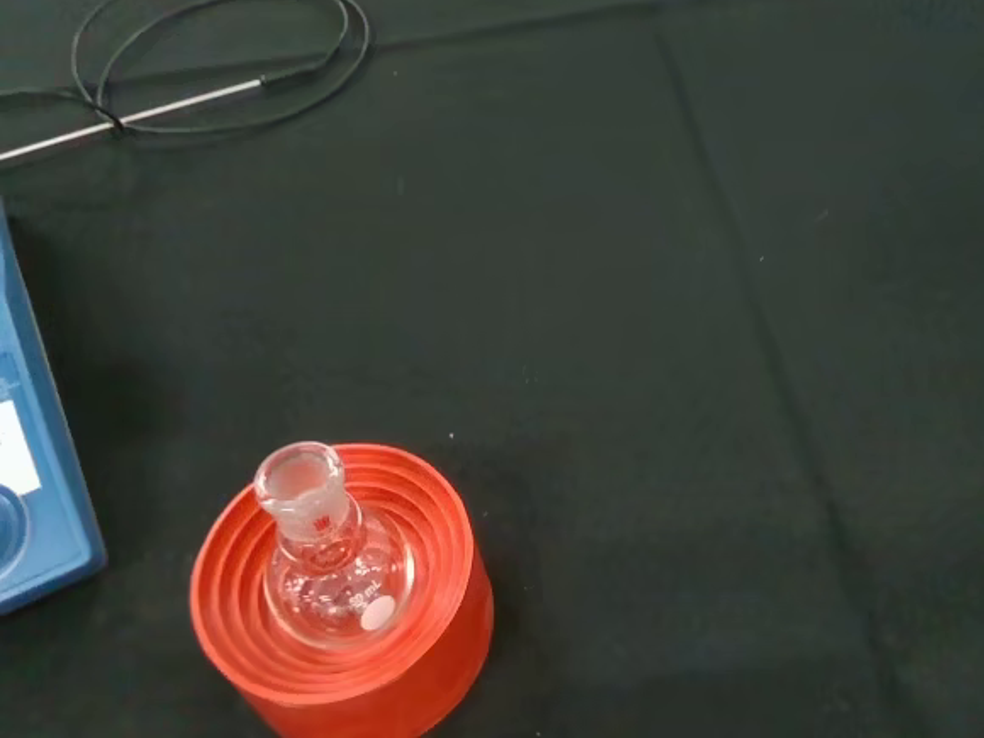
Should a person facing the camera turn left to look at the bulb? no
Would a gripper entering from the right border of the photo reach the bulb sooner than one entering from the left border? no
